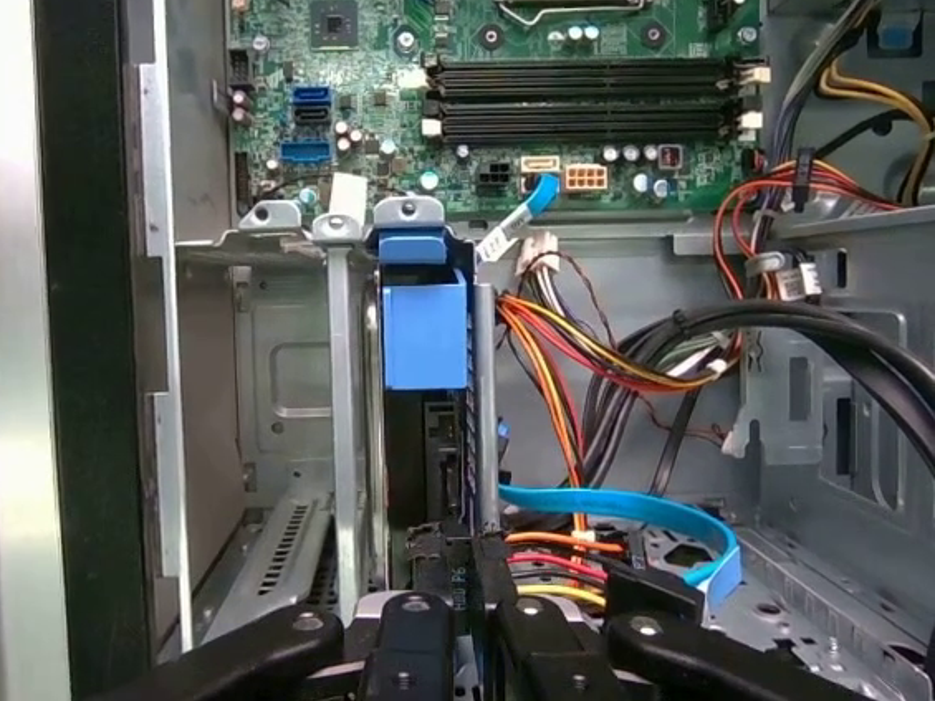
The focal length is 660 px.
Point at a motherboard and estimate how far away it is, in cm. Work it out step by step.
Pixel: (450, 57)
Edge pixels: (229, 64), (760, 64)
Size in the image = 760 - 229 = 531 px
Actual size ≈ 23.9 cm
Depth = focal length × actual size / size in the image = 660 × 23.9 / 531 = 29.7 cm
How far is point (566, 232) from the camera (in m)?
0.31
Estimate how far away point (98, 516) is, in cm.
14.9
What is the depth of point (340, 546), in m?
0.17
